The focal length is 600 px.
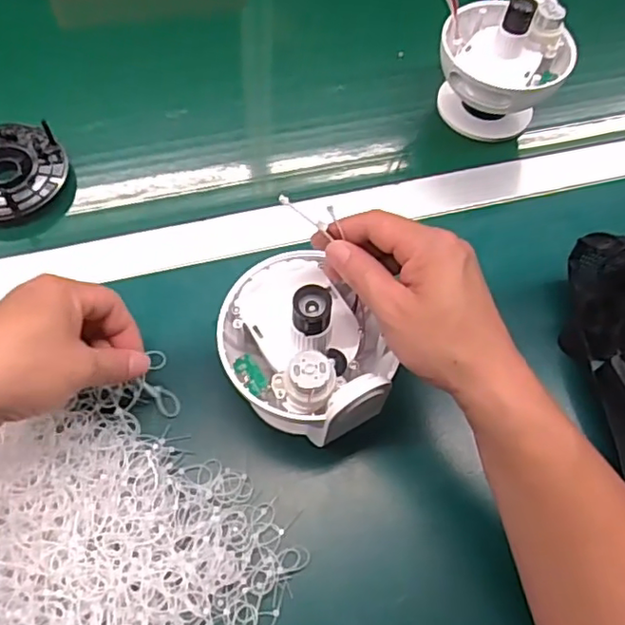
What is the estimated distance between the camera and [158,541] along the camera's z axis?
0.377m

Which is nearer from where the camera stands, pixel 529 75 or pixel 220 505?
pixel 220 505

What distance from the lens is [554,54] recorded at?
0.529 metres

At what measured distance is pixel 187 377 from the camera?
17.72 inches

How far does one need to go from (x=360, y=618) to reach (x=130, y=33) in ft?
2.269

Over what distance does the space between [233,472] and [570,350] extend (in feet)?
0.885

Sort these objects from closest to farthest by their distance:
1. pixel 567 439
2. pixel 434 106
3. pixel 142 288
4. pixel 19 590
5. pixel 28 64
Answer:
1. pixel 567 439
2. pixel 19 590
3. pixel 142 288
4. pixel 434 106
5. pixel 28 64

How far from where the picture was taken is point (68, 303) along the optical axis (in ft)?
1.153

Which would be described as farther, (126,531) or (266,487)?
(266,487)

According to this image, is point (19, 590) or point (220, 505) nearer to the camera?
point (19, 590)

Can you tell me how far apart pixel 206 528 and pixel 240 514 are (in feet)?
0.079

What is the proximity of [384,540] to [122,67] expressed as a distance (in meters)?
0.646

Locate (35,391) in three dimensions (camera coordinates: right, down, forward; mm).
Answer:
(-148, 42, 323)

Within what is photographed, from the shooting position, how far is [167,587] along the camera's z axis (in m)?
0.367

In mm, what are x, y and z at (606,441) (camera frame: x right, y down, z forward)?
(211, 92, 434)

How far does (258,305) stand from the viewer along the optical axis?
40.1 cm

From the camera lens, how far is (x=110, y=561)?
365 mm

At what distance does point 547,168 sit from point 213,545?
18.98 inches

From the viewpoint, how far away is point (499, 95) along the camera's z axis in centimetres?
51.1

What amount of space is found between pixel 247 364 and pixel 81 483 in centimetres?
12.9

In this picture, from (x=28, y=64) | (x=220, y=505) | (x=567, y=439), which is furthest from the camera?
(x=28, y=64)

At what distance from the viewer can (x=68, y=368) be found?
335 mm

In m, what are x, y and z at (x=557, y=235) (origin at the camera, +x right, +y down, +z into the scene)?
(0.208, -0.066, 0.513)
